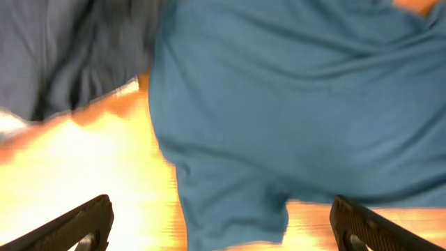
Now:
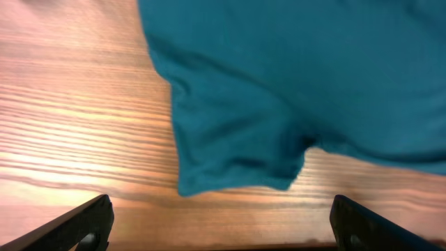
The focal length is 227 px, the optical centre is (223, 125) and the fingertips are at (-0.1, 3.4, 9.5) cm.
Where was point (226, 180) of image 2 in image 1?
[227, 240]
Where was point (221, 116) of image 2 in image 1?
[215, 186]
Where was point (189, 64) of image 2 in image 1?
[187, 152]
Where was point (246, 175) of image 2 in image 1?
[243, 233]
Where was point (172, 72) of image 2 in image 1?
[176, 158]
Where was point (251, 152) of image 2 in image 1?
[243, 212]
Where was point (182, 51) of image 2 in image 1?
[183, 143]
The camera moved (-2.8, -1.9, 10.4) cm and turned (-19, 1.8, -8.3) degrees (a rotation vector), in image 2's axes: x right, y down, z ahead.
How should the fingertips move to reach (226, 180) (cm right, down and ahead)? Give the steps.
In image 1: (227, 240)
Lens distortion: small
Corrected for the turn = (227, 240) rotated by (19, -1.8, 8.3) degrees = (210, 156)
Disparity in y = 156 - 180 = -24 px
Pixels from centre = 156 - 125 = 31 px
Depth = (focal length * move down - pixels from centre * move ahead) / disparity = (227 * (-1.9) - 31 * 10.4) / (-24) = (-431.3 - 322.4) / (-24) = -753.7 / (-24) = 31.4 cm
Right of the camera = (x - centre x) * depth / focal length = (226 - 223) * 31.4 / 227 = 0.4 cm
Down from the camera = (y - centre y) * depth / focal length = (180 - 125) * 31.4 / 227 = 7.6 cm
Offset = (right, down, depth) - fingertips = (0.4, 7.6, 31.4) - (-0.1, 3.4, 9.5) = (0.5, 4.2, 21.9) cm
Would the fingertips close on that exact spot? no
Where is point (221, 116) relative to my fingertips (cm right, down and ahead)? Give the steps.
In image 1: (215, 186)
Lens distortion: small
Corrected for the turn = (215, 186) rotated by (19, -1.8, 8.3) degrees = (205, 107)
Disparity in x = 205 - 221 = -16 px
Pixels from centre = 205 - 223 = -18 px
Depth = (focal length * move right - pixels from centre * move ahead) / disparity = (227 * (-2.8) - (-18) * 10.4) / (-16) = (-635.6 - (-187.2)) / (-16) = -448.4 / (-16) = 28.0 cm
Right of the camera = (x - centre x) * depth / focal length = (221 - 223) * 28.0 / 227 = -0.2 cm
Down from the camera = (y - centre y) * depth / focal length = (116 - 125) * 28.0 / 227 = -1.1 cm
Offset = (right, down, depth) - fingertips = (-0.2, -1.1, 28.0) - (-0.1, 3.4, 9.5) = (-0.1, -4.5, 18.5) cm
Would the fingertips close on that exact spot? no
